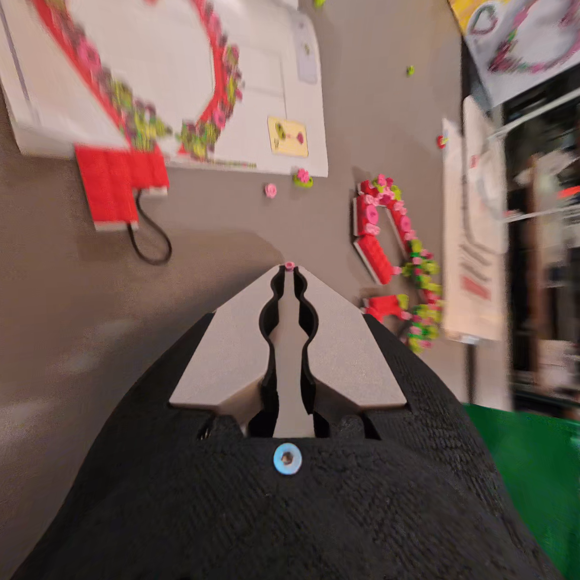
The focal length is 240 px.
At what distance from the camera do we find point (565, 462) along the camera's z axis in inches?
8.45

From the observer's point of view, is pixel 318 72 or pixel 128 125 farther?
pixel 318 72

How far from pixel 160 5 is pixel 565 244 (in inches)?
91.69

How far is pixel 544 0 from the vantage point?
32.7 centimetres

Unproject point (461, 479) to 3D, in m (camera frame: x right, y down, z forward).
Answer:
(0.035, 0.039, 0.050)

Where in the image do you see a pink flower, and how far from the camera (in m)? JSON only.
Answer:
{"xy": [270, 190], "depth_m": 0.157}

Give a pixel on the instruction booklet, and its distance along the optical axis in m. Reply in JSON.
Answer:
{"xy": [175, 78], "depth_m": 0.129}

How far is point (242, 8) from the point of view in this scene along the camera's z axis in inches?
5.81

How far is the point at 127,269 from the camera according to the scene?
113mm

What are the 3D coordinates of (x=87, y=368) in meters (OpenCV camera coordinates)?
(-0.086, 0.033, 0.103)

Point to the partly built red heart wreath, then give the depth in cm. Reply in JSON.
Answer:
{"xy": [392, 248], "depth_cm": 24.2}

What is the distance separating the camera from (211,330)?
0.088 meters

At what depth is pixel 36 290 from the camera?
0.314 ft

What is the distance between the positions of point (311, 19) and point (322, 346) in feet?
0.851

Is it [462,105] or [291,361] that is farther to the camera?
[462,105]

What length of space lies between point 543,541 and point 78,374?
0.346m

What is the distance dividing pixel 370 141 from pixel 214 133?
0.156 meters

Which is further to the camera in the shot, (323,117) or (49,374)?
(323,117)

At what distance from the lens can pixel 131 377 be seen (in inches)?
4.41

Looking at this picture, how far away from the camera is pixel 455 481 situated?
0.050 m
